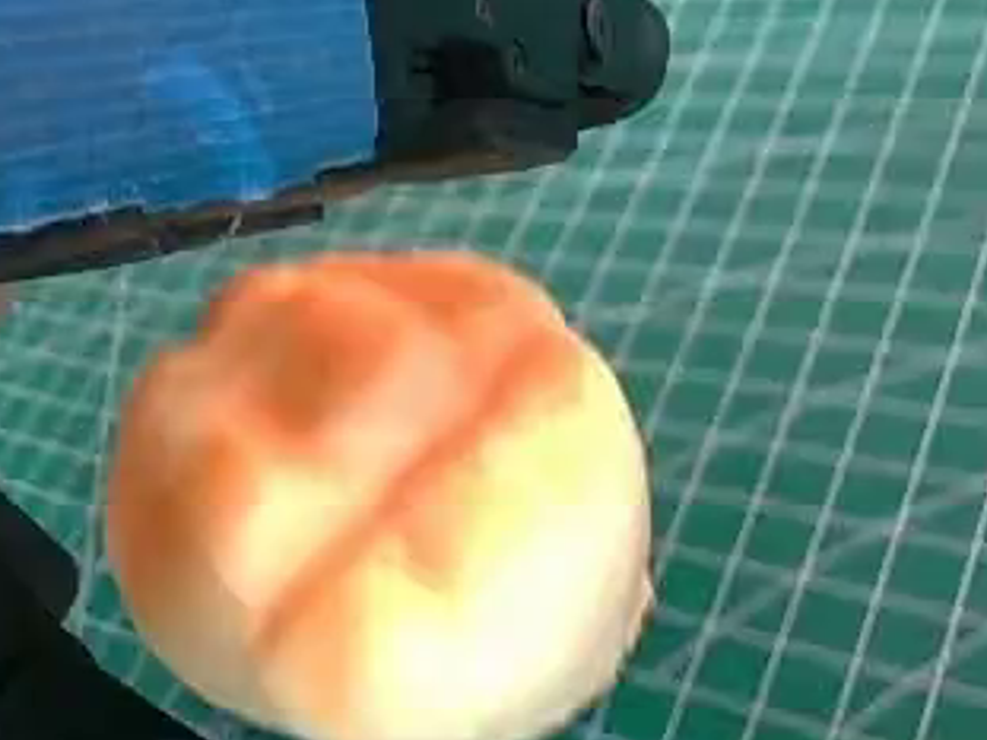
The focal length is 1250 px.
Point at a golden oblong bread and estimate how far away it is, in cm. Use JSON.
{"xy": [379, 500], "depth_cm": 15.3}
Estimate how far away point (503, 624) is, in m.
0.147
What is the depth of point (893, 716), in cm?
15.3
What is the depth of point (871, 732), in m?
0.153
